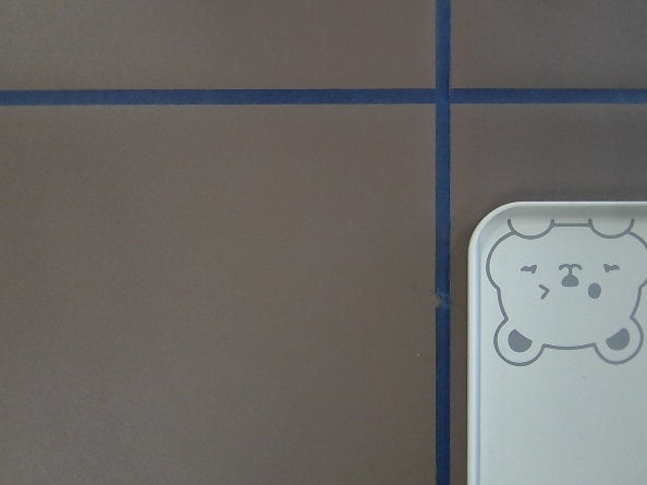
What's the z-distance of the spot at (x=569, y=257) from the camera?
33.8cm.
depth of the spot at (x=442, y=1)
33.2cm.
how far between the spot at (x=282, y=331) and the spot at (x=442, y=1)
24.4cm.
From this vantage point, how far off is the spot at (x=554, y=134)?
33.6cm.
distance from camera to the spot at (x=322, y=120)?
33.6cm.
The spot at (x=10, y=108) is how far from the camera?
33.5cm.
